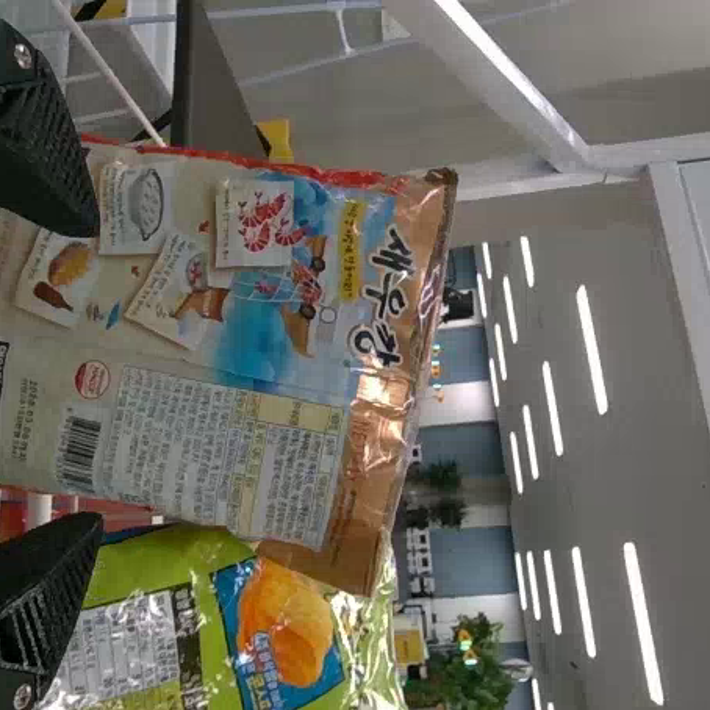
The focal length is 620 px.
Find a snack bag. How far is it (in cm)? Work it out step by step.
Pixel: (194, 383)
Endpoints: (148, 506), (224, 156)
Apparent span = √((224 - 148)² + (506 - 156)²) = 358 px
Actual span ≈ 14.3 cm
Distance = focal length × actual span / apparent span = 620 × 14.3 / 358 = 24.8 cm
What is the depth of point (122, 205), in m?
0.25
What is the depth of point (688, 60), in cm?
168.0
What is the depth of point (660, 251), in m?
0.32
